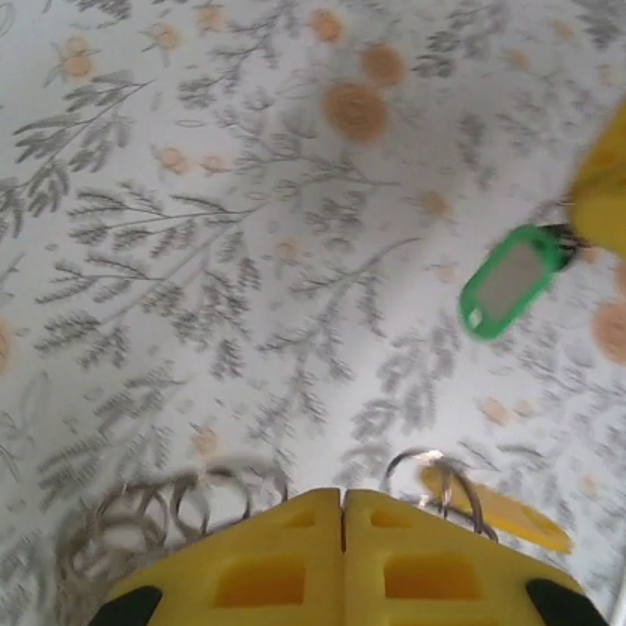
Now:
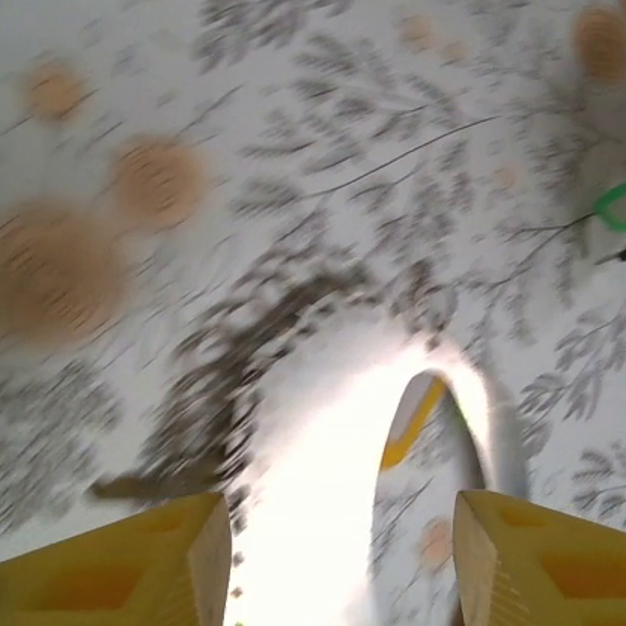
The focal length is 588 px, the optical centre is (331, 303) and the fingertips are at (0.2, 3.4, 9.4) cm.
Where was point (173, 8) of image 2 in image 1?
out of view
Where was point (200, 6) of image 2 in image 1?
out of view
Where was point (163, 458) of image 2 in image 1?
[33, 577]
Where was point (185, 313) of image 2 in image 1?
[14, 446]
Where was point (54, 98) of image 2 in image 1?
out of view
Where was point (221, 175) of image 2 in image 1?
[23, 327]
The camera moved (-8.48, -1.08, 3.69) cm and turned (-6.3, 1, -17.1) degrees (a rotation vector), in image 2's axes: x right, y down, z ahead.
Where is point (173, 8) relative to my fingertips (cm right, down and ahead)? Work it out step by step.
In image 1: out of view, so can't triangulate
Estimated depth ~ 18.7 cm
Right of the camera = (x - centre x) * depth / focal length = (173 - 331) * 18.7 / 588 = -5.0 cm
Down from the camera = (y - centre y) * depth / focal length = (8 - 303) * 18.7 / 588 = -9.4 cm
From the fingertips = (right, down, depth) - fingertips = (-5.0, -9.4, 18.7) - (0.2, 3.4, 9.4) = (-5.2, -12.8, 9.3) cm
Between the fingers? no
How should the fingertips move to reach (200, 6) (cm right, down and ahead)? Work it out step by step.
In image 1: out of view, so can't triangulate
Estimated depth ~ 19.1 cm
Right of the camera = (x - centre x) * depth / focal length = (200 - 331) * 19.1 / 588 = -4.3 cm
Down from the camera = (y - centre y) * depth / focal length = (6 - 303) * 19.1 / 588 = -9.6 cm
From the fingertips = (right, down, depth) - fingertips = (-4.3, -9.6, 19.1) - (0.2, 3.4, 9.4) = (-4.5, -13.0, 9.7) cm
Between the fingers? no
